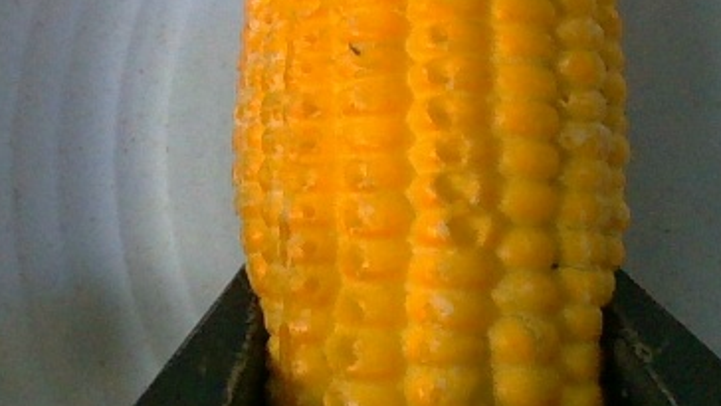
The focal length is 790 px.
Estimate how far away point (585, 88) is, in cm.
8.4
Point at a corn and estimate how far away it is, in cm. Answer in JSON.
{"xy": [430, 127], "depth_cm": 7.9}
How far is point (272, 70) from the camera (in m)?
0.087
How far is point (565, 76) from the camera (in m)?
0.083
